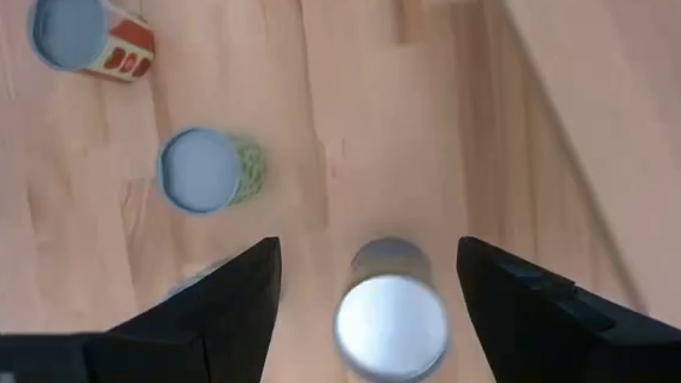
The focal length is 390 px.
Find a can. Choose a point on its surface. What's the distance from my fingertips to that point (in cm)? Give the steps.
Where the fingertips would meet: pixel (374, 250), depth ≈ 10.9 cm
Can: pixel (91, 39), depth ≈ 28.2 cm
Ahead = object depth - fingertip depth = 28.2 - 10.9 = 17.3 cm
Right of the fingertips ≈ -19.0 cm
Down from the fingertips ≈ -12.4 cm
Straight-line distance = √(ahead² + right² + down²) = √(17.3² + (-19.0)² + (-12.4)²) = 28.5 cm
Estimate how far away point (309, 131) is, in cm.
31.8
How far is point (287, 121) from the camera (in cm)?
32.0
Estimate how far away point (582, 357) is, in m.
0.06
